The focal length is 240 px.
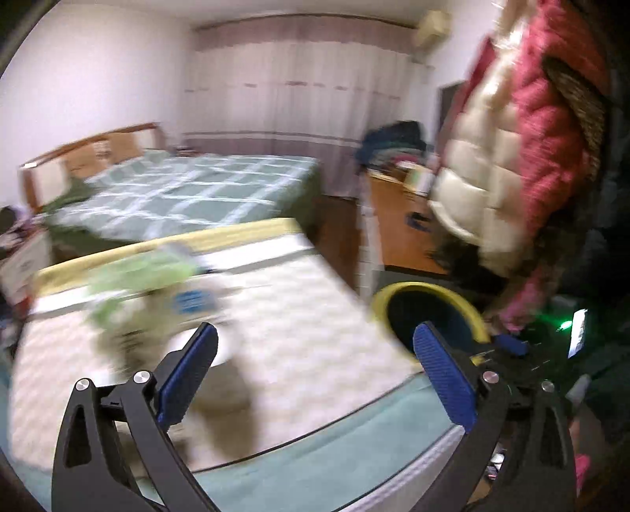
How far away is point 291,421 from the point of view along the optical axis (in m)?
0.202

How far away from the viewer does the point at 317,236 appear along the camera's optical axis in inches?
86.39

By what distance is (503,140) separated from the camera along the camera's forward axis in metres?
0.329

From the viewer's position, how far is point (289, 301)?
351 millimetres

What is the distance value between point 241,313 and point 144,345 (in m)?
0.149

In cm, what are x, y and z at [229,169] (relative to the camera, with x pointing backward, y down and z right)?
(-168.9, -69.2, -63.6)

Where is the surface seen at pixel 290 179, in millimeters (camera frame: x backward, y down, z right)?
(-1518, -523, -141)

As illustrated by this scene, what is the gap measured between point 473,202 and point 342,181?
8.677ft

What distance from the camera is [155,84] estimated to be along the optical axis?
1.943m

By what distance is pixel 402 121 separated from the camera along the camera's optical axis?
240.1 cm

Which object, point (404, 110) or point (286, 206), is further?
point (404, 110)

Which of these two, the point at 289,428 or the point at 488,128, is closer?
the point at 289,428

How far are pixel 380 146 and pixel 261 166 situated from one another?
1.185 metres

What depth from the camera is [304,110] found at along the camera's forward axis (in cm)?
260.4

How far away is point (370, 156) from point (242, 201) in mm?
1627

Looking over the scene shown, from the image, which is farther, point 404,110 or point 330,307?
point 404,110

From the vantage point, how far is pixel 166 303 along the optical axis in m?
0.229

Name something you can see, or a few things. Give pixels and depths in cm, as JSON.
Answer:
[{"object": "pale quilted mattress", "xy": [307, 291], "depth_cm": 37.2}]
